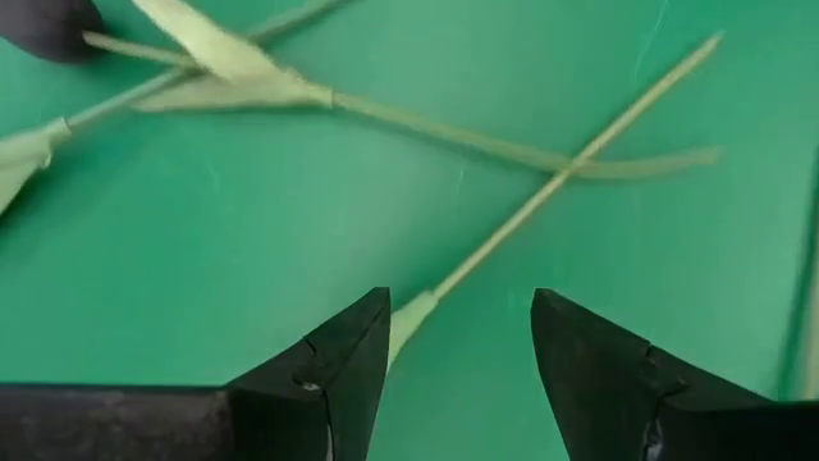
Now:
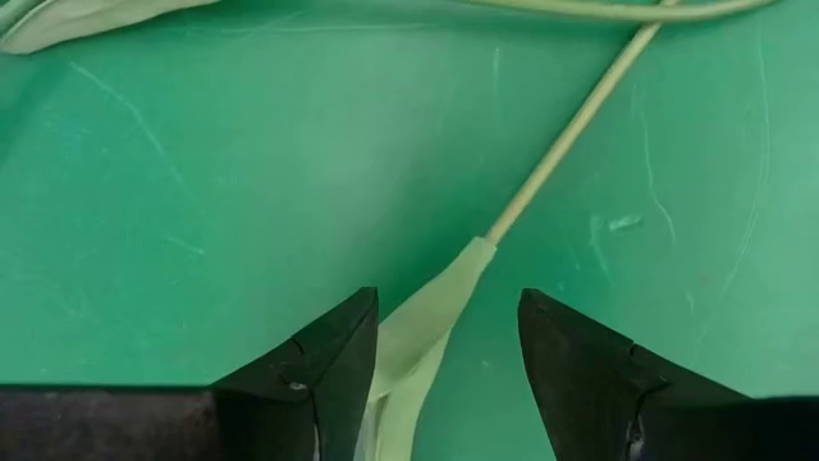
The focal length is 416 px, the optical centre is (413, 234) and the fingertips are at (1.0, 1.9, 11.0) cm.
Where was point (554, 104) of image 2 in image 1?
[495, 210]
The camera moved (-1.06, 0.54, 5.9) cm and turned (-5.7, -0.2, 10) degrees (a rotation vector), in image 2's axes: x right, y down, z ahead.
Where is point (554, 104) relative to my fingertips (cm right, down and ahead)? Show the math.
Match in image 1: (495, 210)
Lens distortion: small
Without the rotation = (495, 210) rotated by (5.7, 0.2, -10) degrees = (488, 154)
Disparity in x = 488 - 554 = -66 px
Pixels from centre = 488 - 413 = 75 px
Depth = (focal length · move right - pixels from centre · move ahead) / disparity = (416 · (-1.06) - 75 · 5.9) / (-66) = (-440.96 - 442.5) / (-66) = -883.46 / (-66) = 13.4 cm
Right of the camera = (x - centre x) · depth / focal length = (554 - 413) · 13.4 / 416 = 4.5 cm
Down from the camera = (y - centre y) · depth / focal length = (104 - 234) · 13.4 / 416 = -4.2 cm
From the fingertips = (right, down, depth) - fingertips = (4.5, -4.2, 13.4) - (1.0, 1.9, 11.0) = (3.5, -6.1, 2.4) cm
Between the fingers? no
